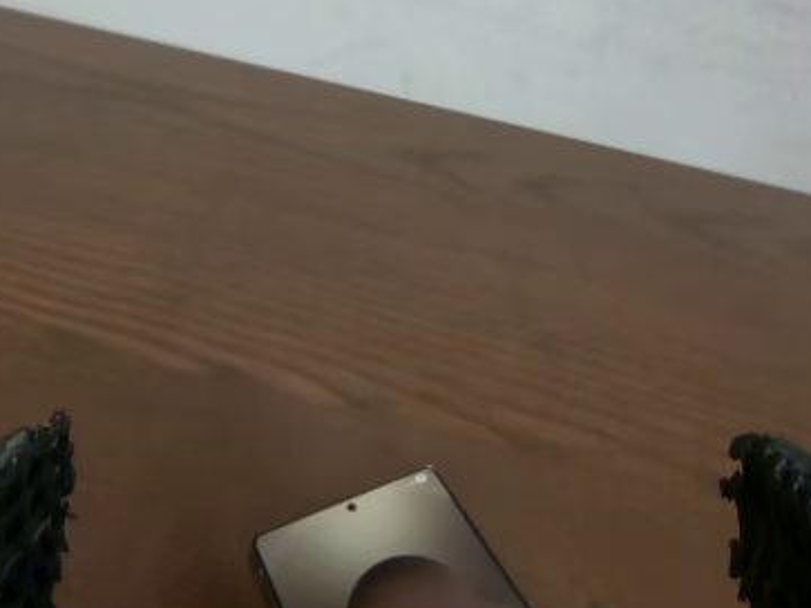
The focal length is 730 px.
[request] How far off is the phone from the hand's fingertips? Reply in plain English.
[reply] The phone sits 0.178m from the gripper's fingertips.
